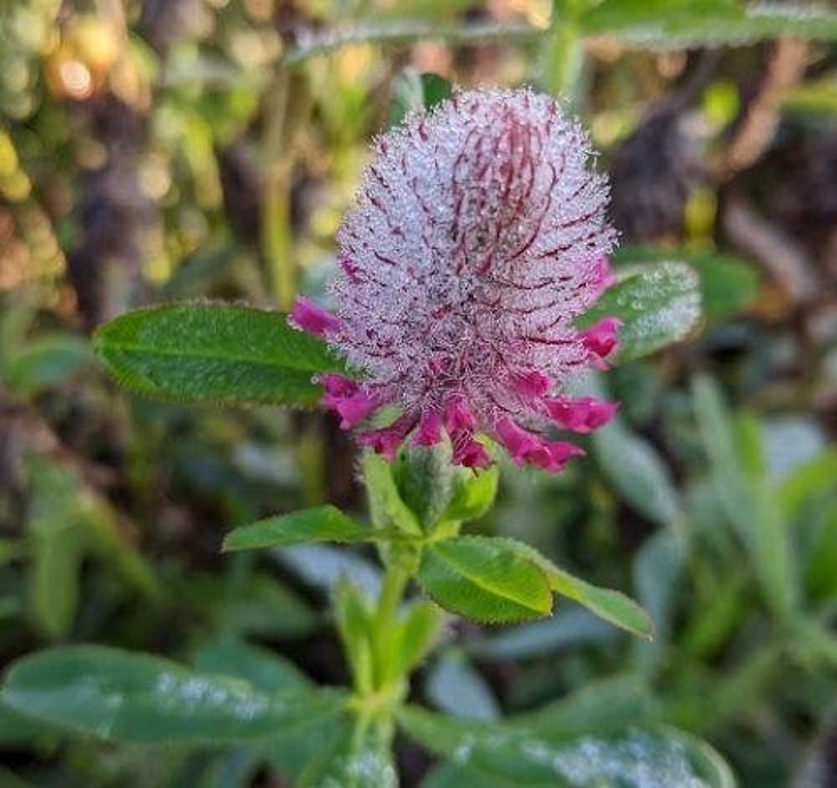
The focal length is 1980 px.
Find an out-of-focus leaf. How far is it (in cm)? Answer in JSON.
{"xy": [404, 35], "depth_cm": 30.9}
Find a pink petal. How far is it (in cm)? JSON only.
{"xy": [534, 447], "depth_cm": 23.4}
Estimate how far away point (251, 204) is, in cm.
41.5
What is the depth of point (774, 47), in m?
0.40
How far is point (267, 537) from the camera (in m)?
0.24
